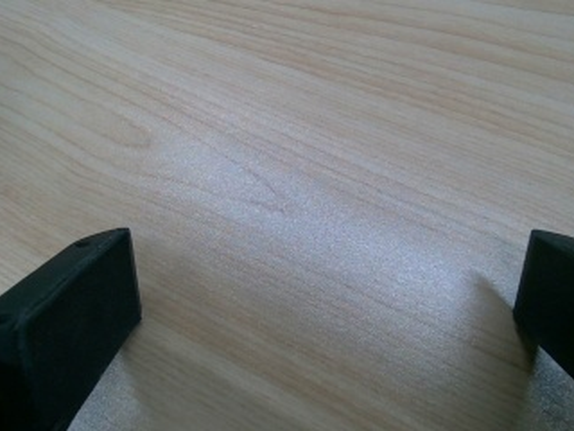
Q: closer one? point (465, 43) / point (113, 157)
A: point (113, 157)
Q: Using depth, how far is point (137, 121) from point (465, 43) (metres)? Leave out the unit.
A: 0.117
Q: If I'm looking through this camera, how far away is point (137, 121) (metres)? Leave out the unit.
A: 0.124
